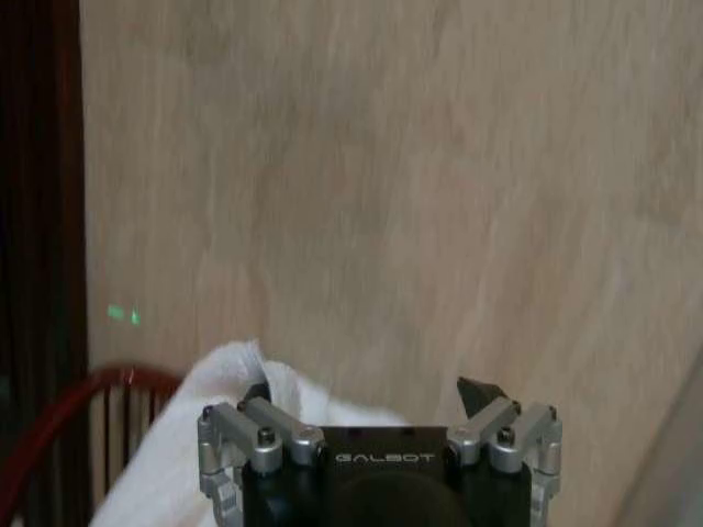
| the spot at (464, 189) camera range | 307 millimeters |
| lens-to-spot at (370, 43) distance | 289 millimeters |
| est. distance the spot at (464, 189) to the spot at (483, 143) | 32 millimeters |
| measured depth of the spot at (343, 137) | 309 millimeters |
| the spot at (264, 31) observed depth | 297 millimeters |
